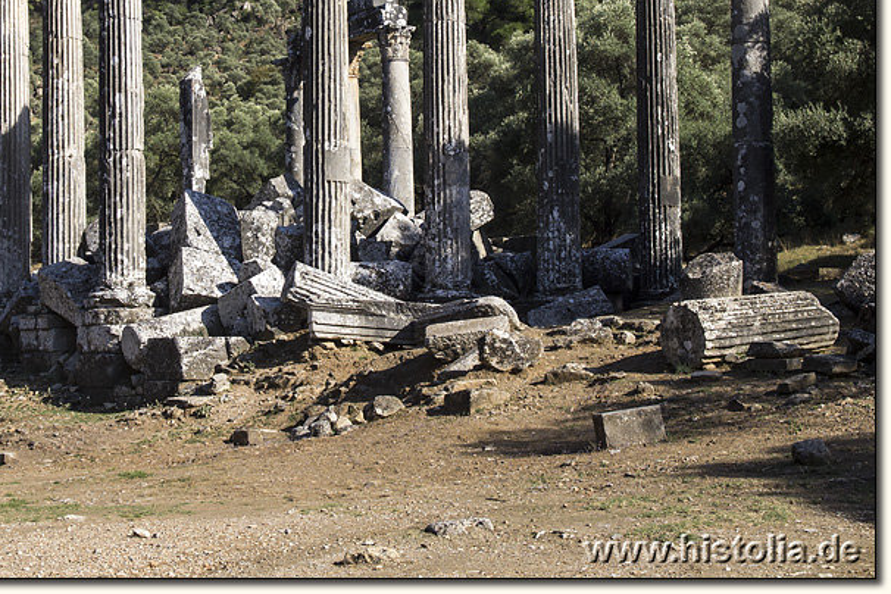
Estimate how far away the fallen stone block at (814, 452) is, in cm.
1118.0
